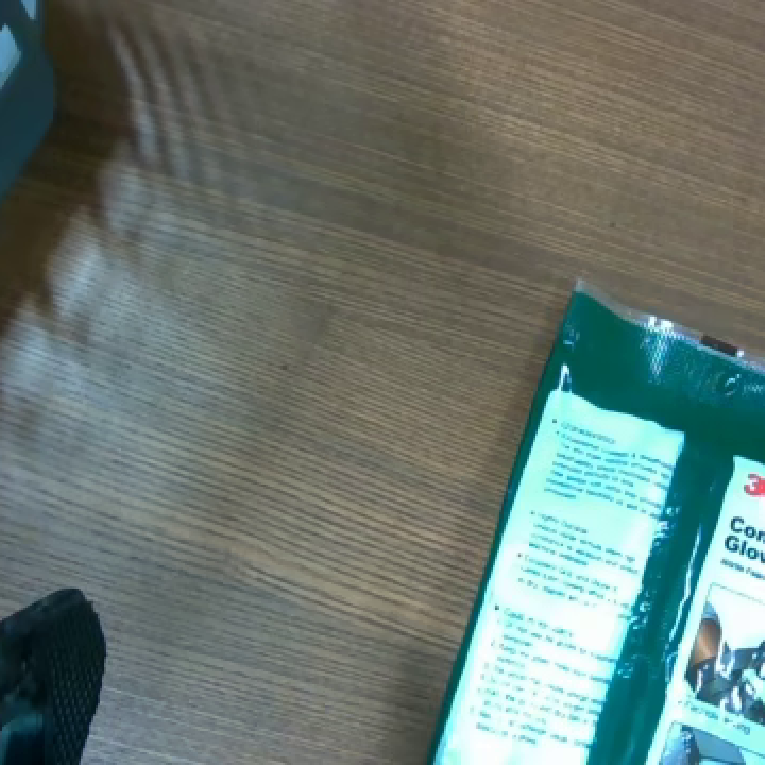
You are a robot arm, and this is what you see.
How far forward must the end effector still travel before its fingertips draw even with the packet? Reply in plain English. -> 4.8in from the fingertips.
Operator check: the packet left or right of TCP? Reply in plain English. -> Right.
